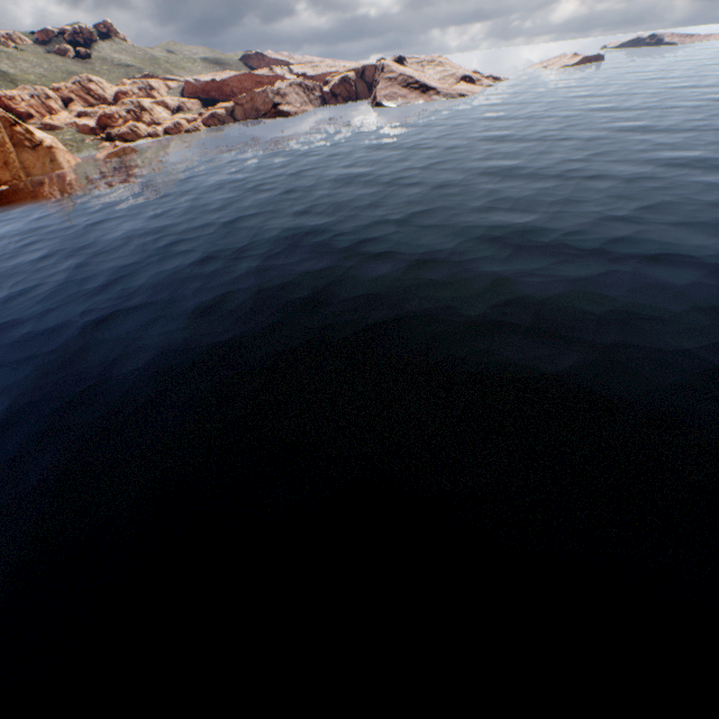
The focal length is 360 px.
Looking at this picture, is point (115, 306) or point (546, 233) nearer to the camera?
point (115, 306)

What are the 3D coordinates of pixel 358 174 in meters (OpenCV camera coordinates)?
(-0.08, -26.14, 50.84)

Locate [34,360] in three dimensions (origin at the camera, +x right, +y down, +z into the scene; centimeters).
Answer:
(-2153, 4, 2380)

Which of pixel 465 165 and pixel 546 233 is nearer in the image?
pixel 546 233

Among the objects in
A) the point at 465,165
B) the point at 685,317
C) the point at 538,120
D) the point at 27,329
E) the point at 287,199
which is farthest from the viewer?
the point at 538,120

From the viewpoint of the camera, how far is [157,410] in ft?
62.4

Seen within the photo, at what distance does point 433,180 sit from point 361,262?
22972 mm

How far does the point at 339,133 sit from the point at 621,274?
243 feet

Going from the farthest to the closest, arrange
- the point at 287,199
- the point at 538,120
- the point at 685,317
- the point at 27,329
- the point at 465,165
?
the point at 538,120 > the point at 465,165 > the point at 287,199 > the point at 27,329 > the point at 685,317

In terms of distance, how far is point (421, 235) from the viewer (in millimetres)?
32750

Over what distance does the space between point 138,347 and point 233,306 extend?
6727mm

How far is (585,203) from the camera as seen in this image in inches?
1353

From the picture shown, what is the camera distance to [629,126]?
56.1m

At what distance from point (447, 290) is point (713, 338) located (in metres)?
14.4

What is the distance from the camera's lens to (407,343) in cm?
2116

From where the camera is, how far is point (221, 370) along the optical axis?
20953 millimetres

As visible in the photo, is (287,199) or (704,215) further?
(287,199)

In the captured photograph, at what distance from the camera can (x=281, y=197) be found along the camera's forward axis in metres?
46.6

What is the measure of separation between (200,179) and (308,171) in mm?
18643

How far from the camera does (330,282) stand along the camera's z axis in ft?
91.0

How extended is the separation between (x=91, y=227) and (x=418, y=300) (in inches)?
1758

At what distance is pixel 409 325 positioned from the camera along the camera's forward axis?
73.8 ft

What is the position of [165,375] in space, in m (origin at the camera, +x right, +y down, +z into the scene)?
(-11.38, 0.96, 21.11)
